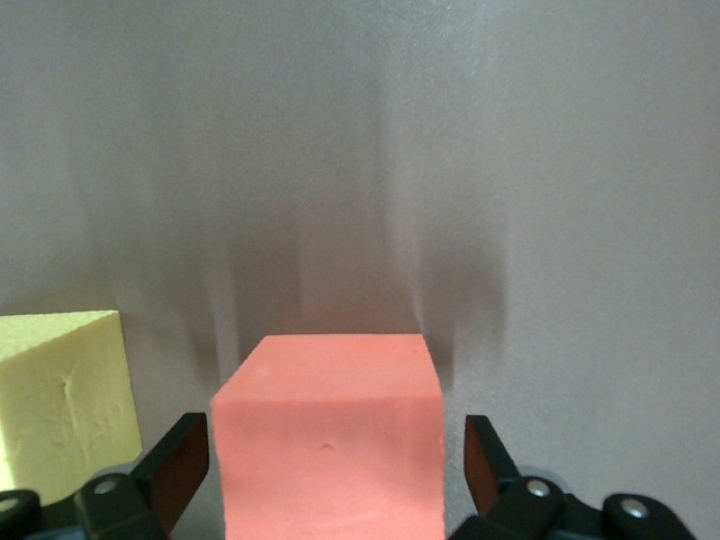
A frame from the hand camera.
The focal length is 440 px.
For a straight-on approach to the yellow block seen at x=68, y=394, what lateral and vertical repositioning does the gripper need first? Answer in a sentence. -> The planar move that aligns the end effector with the yellow block seen at x=68, y=394 is 3.4 inches to the left and 1.0 inches up.
How far off are the gripper fingertips from the orange block seen at x=327, y=417? Answer in a sentence. -> The orange block seen at x=327, y=417 lies roughly 2.4 inches from the fingertips.
